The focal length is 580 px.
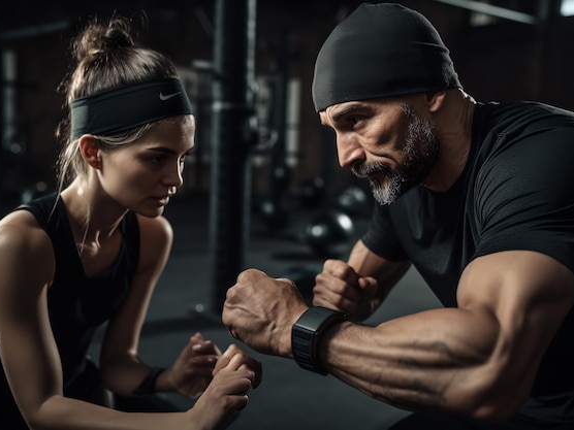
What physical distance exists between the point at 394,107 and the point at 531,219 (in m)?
0.31

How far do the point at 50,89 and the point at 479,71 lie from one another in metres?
6.15

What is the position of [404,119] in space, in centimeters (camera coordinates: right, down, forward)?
(20, -17, 101)

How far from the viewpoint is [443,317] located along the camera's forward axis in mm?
770

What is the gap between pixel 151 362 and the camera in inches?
85.1

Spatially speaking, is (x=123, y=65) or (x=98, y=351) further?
(x=98, y=351)

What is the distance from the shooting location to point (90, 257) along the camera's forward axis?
1199 mm

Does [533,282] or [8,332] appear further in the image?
[8,332]

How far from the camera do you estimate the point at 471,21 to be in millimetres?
8840

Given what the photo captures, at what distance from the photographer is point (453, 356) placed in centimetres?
75

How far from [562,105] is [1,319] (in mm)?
8223

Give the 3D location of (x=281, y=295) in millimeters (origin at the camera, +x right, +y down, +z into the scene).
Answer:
(-9, 126, 912)

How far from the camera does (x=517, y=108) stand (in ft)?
3.50

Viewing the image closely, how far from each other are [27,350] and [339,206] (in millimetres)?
5595

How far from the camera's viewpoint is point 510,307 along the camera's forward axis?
2.47 feet

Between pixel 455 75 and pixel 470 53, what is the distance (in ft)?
27.2

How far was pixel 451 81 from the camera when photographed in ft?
3.52

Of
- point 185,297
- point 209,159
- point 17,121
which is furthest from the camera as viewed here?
point 209,159

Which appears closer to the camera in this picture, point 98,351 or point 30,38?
point 98,351

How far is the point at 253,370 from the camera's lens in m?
1.00

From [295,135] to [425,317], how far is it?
967 centimetres

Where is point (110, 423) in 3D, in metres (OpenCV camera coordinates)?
(-0.31, 0.36, 1.01)

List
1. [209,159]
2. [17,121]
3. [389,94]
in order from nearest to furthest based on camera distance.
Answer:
[389,94] < [17,121] < [209,159]
